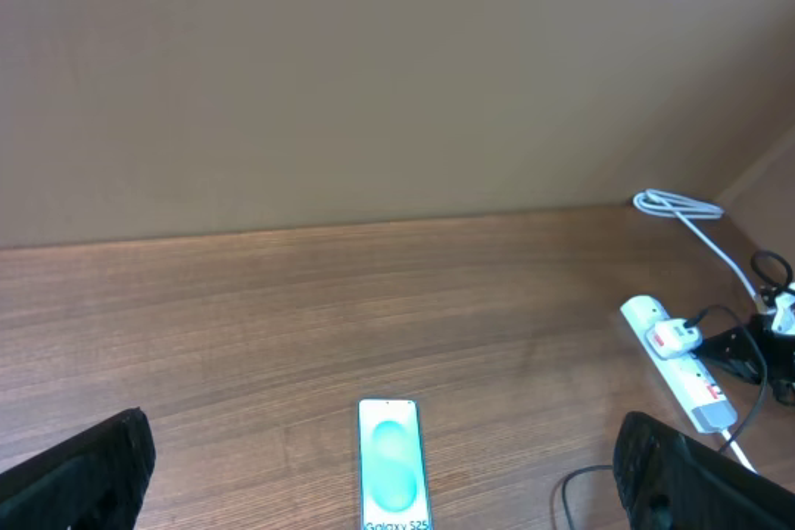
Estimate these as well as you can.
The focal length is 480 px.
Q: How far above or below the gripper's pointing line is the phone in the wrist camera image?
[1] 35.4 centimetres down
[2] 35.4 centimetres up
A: 1
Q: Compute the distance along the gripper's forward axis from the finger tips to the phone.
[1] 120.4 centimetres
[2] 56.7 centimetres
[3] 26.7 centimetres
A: 3
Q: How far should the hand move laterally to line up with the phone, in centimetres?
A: 0.5 centimetres right
